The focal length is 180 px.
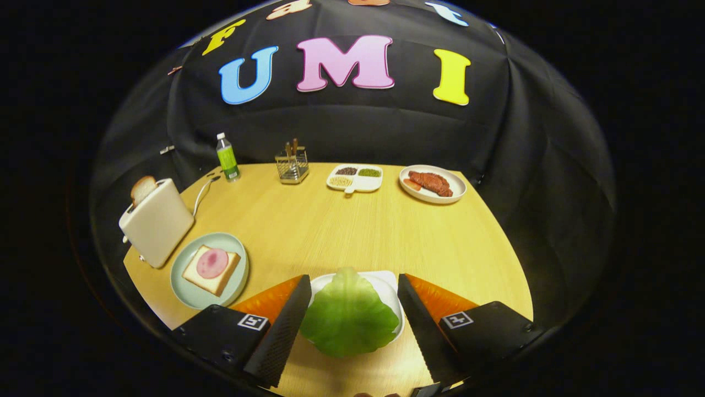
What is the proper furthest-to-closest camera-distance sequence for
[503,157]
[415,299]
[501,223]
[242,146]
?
[242,146] > [501,223] > [503,157] > [415,299]

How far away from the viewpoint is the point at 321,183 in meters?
0.529

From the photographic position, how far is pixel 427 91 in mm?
498

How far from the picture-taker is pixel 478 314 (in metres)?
0.060

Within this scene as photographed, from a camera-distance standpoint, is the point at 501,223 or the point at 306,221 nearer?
the point at 306,221

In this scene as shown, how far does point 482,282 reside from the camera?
0.780 ft

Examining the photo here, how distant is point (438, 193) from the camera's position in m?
0.457

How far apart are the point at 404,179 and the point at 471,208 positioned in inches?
8.50

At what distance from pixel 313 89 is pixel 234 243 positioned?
637 mm

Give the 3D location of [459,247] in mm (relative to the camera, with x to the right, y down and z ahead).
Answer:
(202, 95, 312)

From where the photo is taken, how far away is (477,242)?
31.7cm

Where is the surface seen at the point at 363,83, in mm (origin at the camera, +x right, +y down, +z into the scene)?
(20, -500, 503)

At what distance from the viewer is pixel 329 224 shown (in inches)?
14.99

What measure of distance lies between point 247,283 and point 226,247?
104 millimetres

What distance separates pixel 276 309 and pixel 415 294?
0.303ft

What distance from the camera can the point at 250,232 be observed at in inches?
14.13

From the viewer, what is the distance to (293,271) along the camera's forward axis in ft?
0.920

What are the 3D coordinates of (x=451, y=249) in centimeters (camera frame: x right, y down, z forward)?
(18.3, 9.8, 31.0)

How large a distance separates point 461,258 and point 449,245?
4.3 cm

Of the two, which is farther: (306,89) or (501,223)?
(501,223)

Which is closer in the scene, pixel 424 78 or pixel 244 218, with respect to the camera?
pixel 244 218

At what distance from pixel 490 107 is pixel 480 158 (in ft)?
0.935

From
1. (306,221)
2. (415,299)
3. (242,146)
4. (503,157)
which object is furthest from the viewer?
(242,146)
